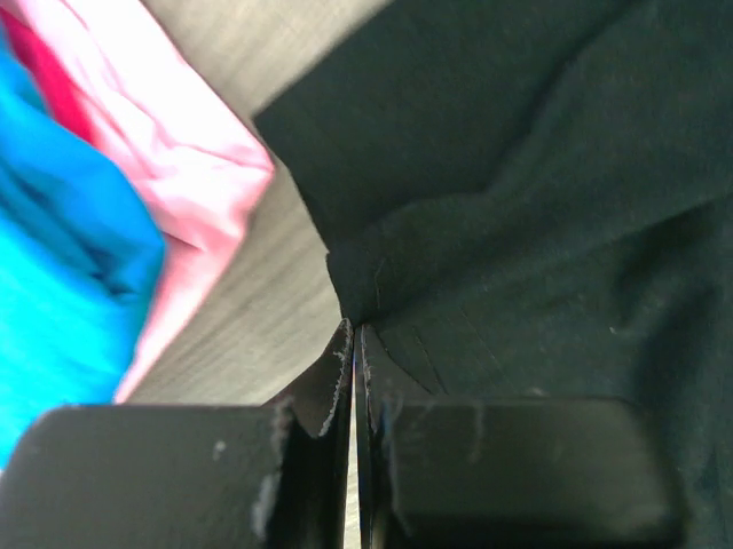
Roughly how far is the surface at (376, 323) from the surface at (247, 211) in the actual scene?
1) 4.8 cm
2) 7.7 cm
2) 7.7 cm
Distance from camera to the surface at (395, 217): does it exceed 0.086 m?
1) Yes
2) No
1) Yes
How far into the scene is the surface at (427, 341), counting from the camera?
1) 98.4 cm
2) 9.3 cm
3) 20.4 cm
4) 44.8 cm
3) 20.4 cm
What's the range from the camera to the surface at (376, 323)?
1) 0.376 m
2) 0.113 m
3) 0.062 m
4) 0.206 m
4) 0.206 m
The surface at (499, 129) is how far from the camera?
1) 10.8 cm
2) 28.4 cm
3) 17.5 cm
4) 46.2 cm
3) 17.5 cm
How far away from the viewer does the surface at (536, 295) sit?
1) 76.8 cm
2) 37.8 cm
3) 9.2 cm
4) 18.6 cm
4) 18.6 cm
